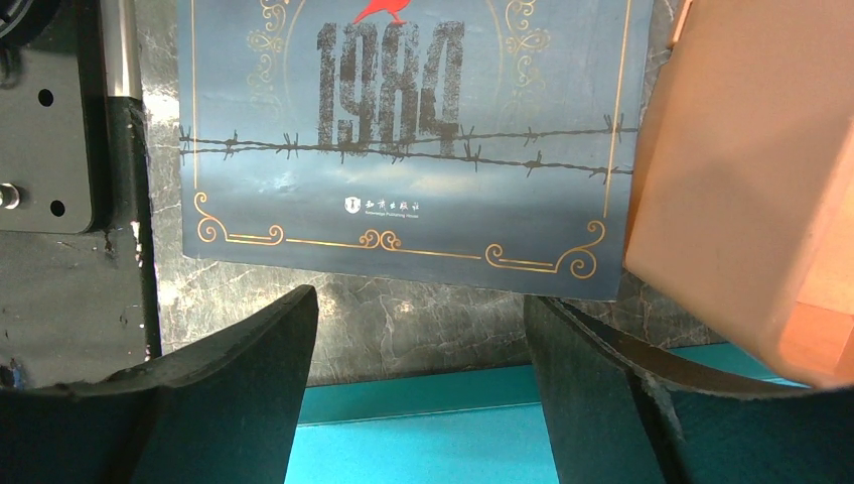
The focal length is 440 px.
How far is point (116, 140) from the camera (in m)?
0.166
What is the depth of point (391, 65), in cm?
12.9
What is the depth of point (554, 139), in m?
0.120
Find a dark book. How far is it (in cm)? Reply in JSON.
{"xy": [410, 130], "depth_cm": 13.0}
